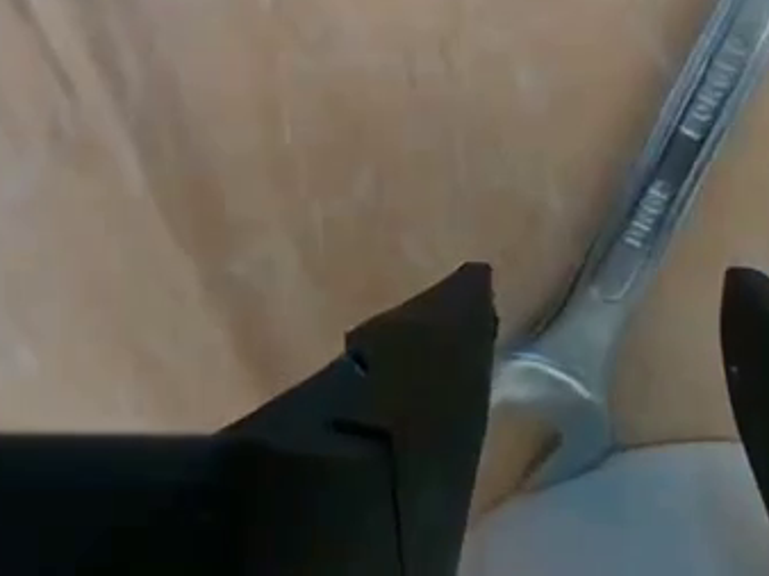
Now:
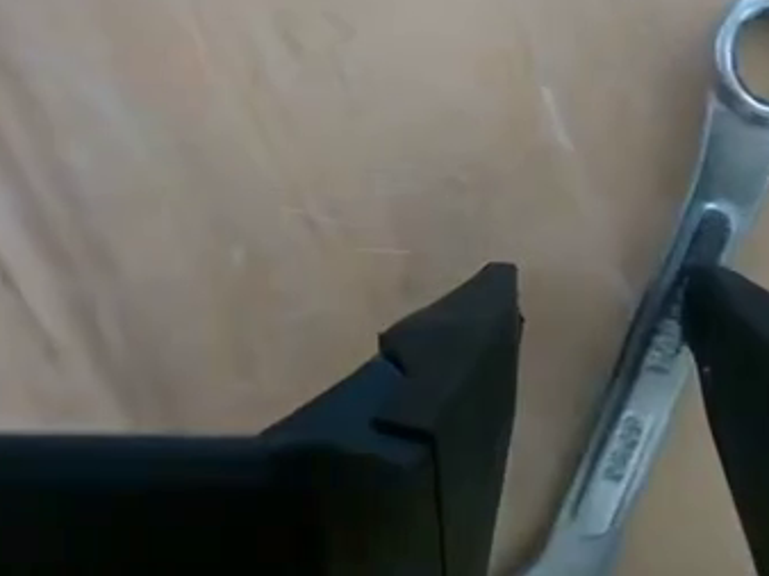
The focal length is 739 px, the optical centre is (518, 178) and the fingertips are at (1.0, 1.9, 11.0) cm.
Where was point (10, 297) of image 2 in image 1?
[25, 25]
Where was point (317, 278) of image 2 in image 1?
[347, 28]
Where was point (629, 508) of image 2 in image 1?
[648, 278]
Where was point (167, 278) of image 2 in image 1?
[193, 15]
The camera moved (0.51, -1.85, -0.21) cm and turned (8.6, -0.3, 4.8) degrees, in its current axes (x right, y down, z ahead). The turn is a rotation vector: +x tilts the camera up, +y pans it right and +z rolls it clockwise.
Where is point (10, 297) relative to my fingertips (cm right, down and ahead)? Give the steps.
In image 1: (25, 25)
Lens distortion: small
Without the rotation = (25, 25) rotated by (-8.6, 0.3, -4.8) degrees = (32, 179)
Disparity in y = 179 - 297 = -118 px
Pixels from centre = 179 - 178 = 1 px
Depth = (focal length × move down - pixels from centre × move ahead) / disparity = (739 × (-1.85) - 1 × (-0.21)) / (-118) = (-1367.15 - (-0.21)) / (-118) = -1366.94 / (-118) = 11.6 cm
Right of the camera = (x - centre x) × depth / focal length = (10 - 518) × 11.6 / 739 = -8.0 cm
Down from the camera = (y - centre y) × depth / focal length = (297 - 178) × 11.6 / 739 = 1.9 cm
From the fingertips = (right, down, depth) - fingertips = (-8.0, 1.9, 11.6) - (1.0, 1.9, 11.0) = (-9.0, 0.0, 0.6) cm
Between the fingers? no
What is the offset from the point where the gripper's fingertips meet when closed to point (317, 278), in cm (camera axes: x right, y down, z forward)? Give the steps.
In image 1: (347, 28)
Lens distortion: small
Without the rotation = (347, 28) rotated by (-8.6, 0.3, -4.8) degrees = (347, 155)
Disparity in y = 155 - 278 = -123 px
Pixels from centre = 155 - 178 = -23 px
Depth = (focal length × move down - pixels from centre × move ahead) / disparity = (739 × (-1.85) - (-23) × (-0.21)) / (-123) = (-1367.15 - 4.83) / (-123) = -1371.98 / (-123) = 11.2 cm
Right of the camera = (x - centre x) × depth / focal length = (317 - 518) × 11.2 / 739 = -3.0 cm
Down from the camera = (y - centre y) × depth / focal length = (278 - 178) × 11.2 / 739 = 1.5 cm
From the fingertips = (right, down, depth) - fingertips = (-3.0, 1.5, 11.2) - (1.0, 1.9, 11.0) = (-4.0, -0.4, 0.2) cm
Between the fingers? maybe
